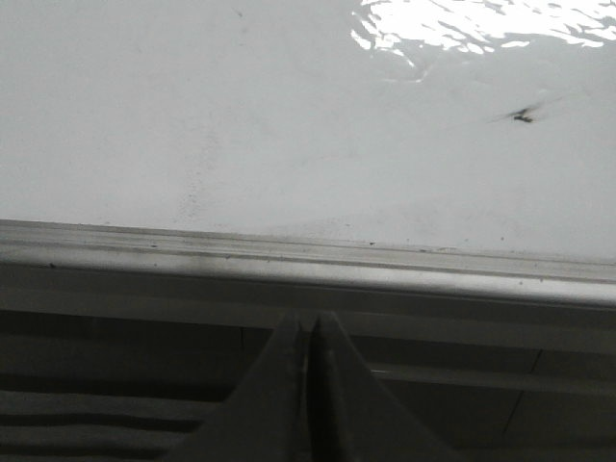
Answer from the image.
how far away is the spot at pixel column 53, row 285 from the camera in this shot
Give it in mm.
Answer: 209 millimeters from the camera.
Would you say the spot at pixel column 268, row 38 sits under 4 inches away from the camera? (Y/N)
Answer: N
